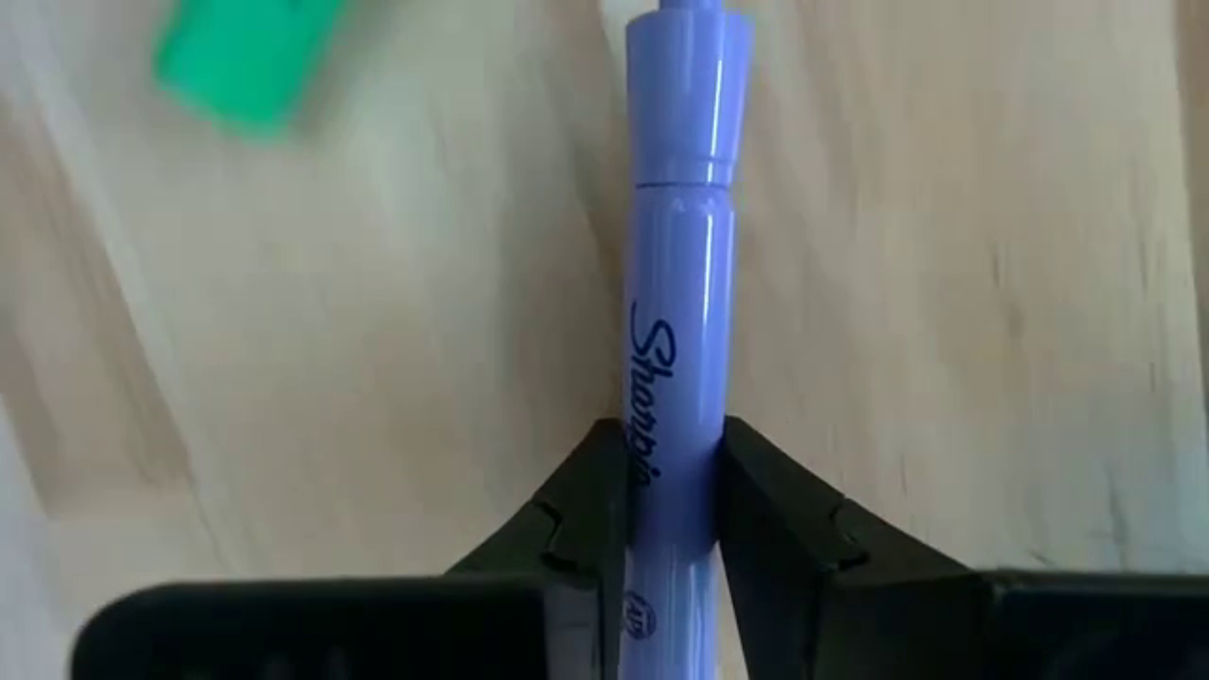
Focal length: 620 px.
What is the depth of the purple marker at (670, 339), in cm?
8.9
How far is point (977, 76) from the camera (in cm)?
9.3
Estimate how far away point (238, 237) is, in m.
0.098
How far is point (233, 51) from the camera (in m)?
0.092
